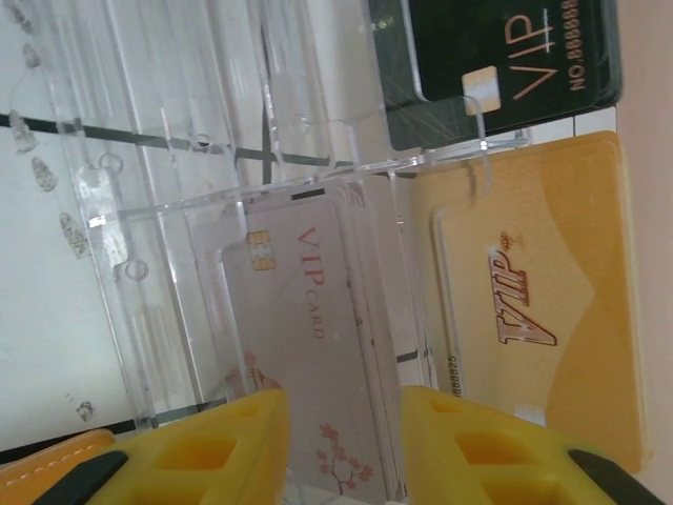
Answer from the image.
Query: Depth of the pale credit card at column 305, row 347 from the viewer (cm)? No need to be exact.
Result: Approximately 12 centimeters
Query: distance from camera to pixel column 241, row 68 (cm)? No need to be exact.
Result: Approximately 17 centimeters
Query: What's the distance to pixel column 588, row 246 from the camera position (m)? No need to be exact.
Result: Approximately 0.10 meters
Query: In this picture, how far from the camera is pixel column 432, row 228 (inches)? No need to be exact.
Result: Approximately 5 inches
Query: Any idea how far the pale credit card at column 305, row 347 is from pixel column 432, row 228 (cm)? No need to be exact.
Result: Approximately 5 centimeters
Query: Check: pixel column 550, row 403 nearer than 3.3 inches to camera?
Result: No
